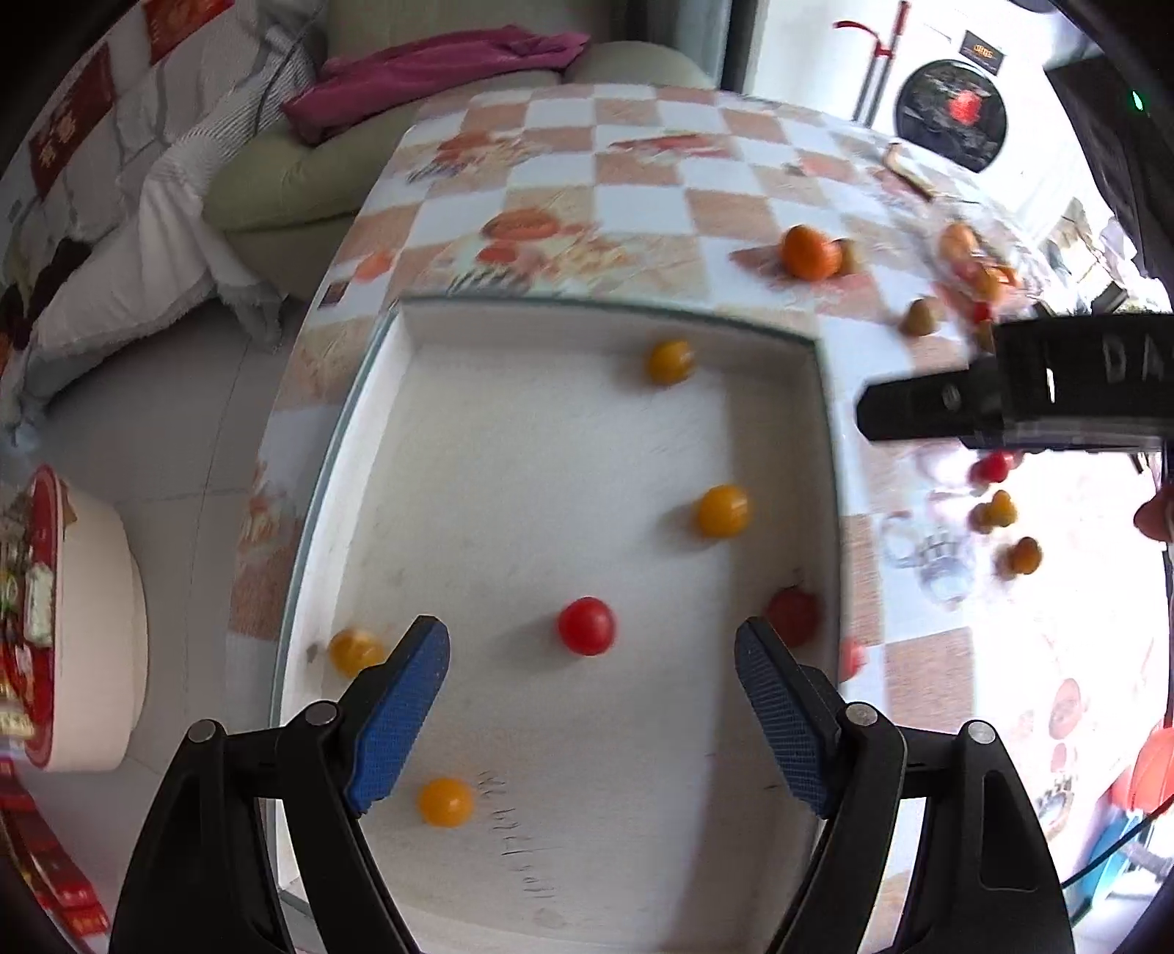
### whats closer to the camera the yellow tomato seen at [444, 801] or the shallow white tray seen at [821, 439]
The yellow tomato sits closer.

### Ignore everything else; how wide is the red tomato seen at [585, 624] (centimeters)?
Probably around 2.2 cm.

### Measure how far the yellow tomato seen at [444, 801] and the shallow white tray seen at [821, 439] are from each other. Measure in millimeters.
Close to 206 mm.

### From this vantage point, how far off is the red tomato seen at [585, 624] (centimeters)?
15.7 cm.

